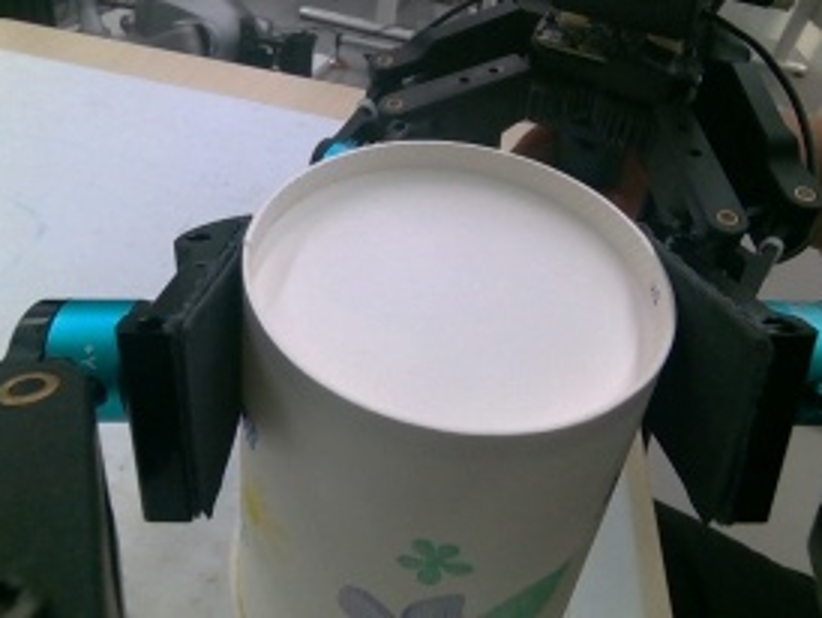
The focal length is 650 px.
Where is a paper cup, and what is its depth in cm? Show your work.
Position in the image: (460, 316)
Edge pixels: (243, 377), (648, 389)
Span in pixels = √((648 − 243)² + (389 − 377)²) = 405 px
True span ≈ 5.1 cm
Distance = focal length × true span ÷ span in pixels = 650 × 5.1 ÷ 405 = 8.2 cm
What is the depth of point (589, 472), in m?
0.08
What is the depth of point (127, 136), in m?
0.44
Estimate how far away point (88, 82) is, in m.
0.50
